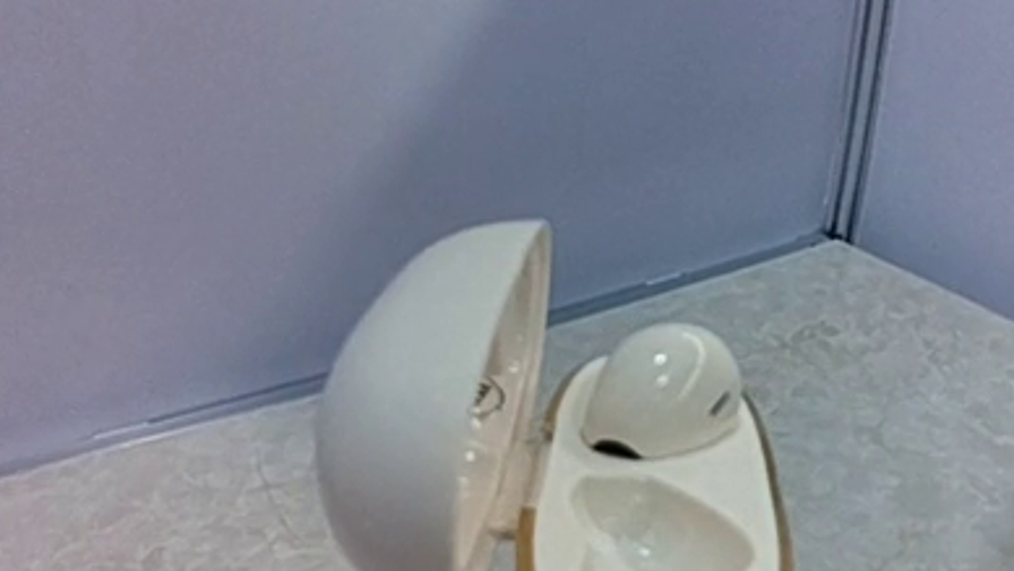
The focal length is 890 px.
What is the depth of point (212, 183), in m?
0.564
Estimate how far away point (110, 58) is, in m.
0.491
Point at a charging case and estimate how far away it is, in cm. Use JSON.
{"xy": [652, 564], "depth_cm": 6.8}
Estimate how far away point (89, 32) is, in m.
0.476
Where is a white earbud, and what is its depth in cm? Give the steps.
Position in the image: (666, 397)
Edges: (595, 391), (741, 391)
Span in pixels = 741 − 595 = 146 px
Physical span ≈ 1.4 cm
Depth = focal length × physical span ÷ span in pixels = 890 × 1.4 ÷ 146 = 8.5 cm
